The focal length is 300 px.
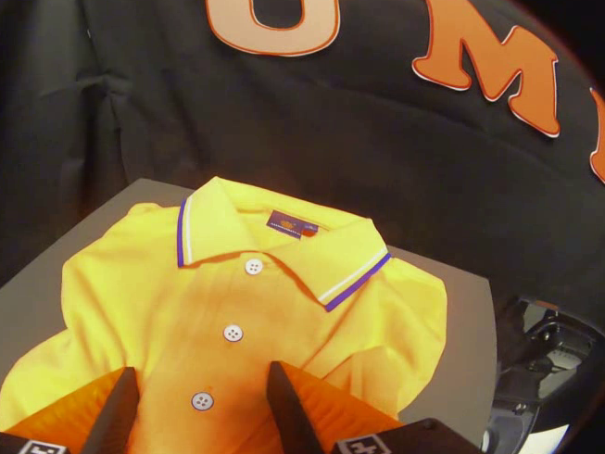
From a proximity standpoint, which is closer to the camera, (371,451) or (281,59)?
(371,451)

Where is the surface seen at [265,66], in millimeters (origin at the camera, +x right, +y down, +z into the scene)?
(-51, -430, 619)

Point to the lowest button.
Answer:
(202,401)

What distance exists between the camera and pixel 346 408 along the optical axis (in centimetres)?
10.6

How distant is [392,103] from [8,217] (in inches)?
40.58

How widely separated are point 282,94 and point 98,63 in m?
0.603

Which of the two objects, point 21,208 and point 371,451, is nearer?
point 371,451

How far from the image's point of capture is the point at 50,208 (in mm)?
675

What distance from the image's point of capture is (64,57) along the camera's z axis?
553 mm

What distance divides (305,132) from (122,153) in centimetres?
62.6

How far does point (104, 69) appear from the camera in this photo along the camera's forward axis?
0.677m

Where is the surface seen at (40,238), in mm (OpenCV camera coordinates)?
(-769, 20, 660)

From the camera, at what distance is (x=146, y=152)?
0.852 m

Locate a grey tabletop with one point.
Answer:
(9, 320)

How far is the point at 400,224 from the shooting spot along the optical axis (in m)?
0.785

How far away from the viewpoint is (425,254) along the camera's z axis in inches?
32.05

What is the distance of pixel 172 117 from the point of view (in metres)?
0.755

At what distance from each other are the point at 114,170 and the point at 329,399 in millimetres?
1018

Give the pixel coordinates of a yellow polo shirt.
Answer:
(243,320)
